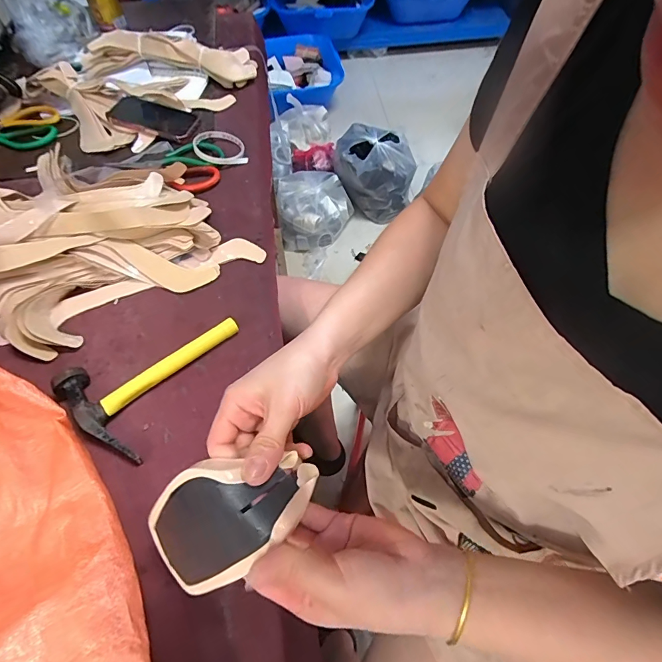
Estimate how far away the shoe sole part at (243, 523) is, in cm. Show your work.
Opposite edges: (168, 570), (295, 451)
True size ≈ 13.2 cm
Apparent size = sqrt((295 - 168)^2 + (570 - 451)^2) = 174 px
Focal length ≈ 390 px
Distance = focal length * true size / apparent size = 390 * 13.2 / 174 = 29.6 cm
